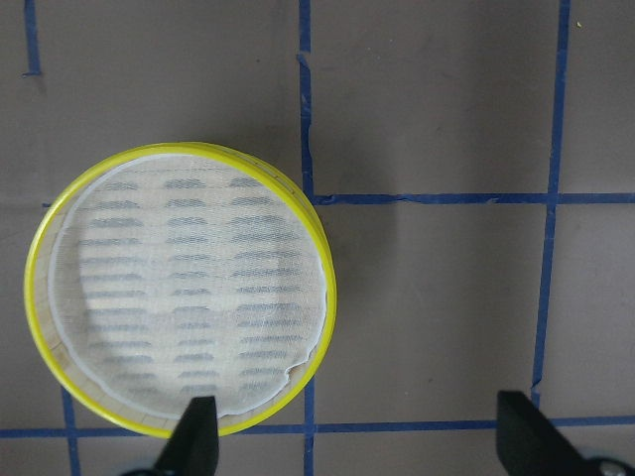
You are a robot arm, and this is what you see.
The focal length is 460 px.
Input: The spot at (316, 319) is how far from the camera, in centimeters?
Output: 36.7 cm
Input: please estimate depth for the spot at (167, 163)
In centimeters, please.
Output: 34.2 cm
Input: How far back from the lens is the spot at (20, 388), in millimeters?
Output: 466 mm
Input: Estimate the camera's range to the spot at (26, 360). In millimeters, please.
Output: 461 mm
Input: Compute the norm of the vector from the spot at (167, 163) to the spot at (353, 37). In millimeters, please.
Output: 206 mm
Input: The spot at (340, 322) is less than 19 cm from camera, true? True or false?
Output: False
